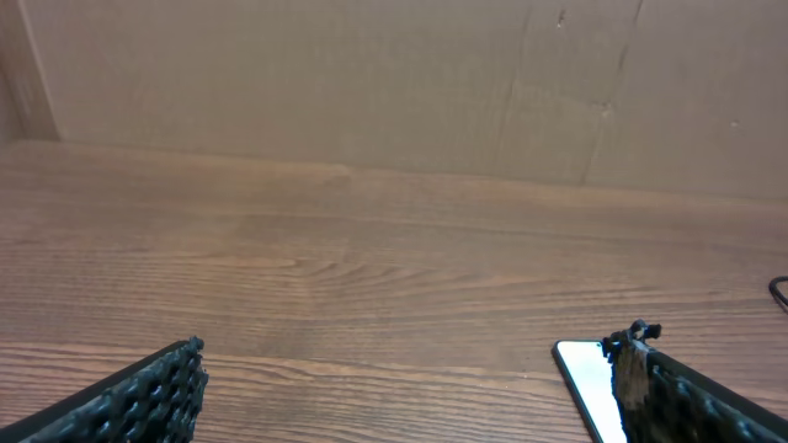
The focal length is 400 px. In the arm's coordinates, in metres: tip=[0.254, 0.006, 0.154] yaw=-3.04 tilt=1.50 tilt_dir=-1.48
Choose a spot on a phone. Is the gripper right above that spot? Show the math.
Phone: at (584, 364)
Going straight down, the gripper lands: below the picture
Error right in the picture ≈ 0.163 m
Error up in the picture ≈ 0.144 m
Picture right, in the arm's axes = (cos(yaw), sin(yaw)) = (cos(-3.04), sin(-3.04)) = (-0.995, -0.101)
Picture up, in the arm's axes = (-sin(yaw), cos(yaw)) = (0.101, -0.995)
Move = error right · picture right + error up · picture up = 0.163 · (-0.995, -0.101) + 0.144 · (0.101, -0.995) = (-0.148, -0.160) m
Goal = tip + move = (0.254, 0.006) + (-0.148, -0.160) = (0.106, -0.154) m
Distance to move = √((-0.148)² + (-0.160)²) = 0.218 m
Lined up (within 0.02 m)? 0.218 ≥ 0.02, so no
